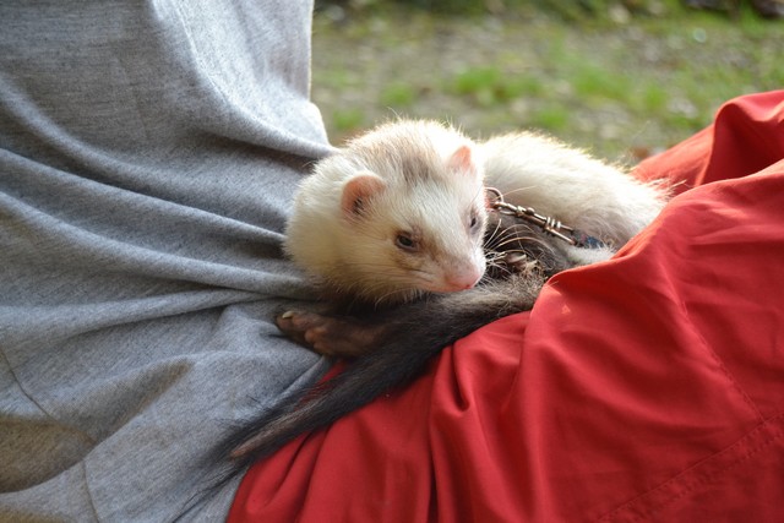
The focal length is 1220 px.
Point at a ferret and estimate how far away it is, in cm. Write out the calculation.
Pixel: (433, 252)
Edge pixels: (227, 443), (583, 153)
Apparent size = sqrt((583 - 227)**2 + (443 - 153)**2) = 459 px
Actual size ~ 15.9 cm
Distance = focal length * actual size / apparent size = 1220 * 15.9 / 459 = 42.3 cm
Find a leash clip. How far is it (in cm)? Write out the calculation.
Pixel: (543, 222)
Edge pixels: (485, 189), (604, 246)
Apparent size = sqrt((604 - 485)**2 + (246 - 189)**2) = 132 px
Actual size ~ 4.6 cm
Distance = focal length * actual size / apparent size = 1220 * 4.6 / 132 = 42.5 cm
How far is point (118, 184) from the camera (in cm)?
37.7
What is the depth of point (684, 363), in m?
0.320
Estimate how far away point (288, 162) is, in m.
0.424
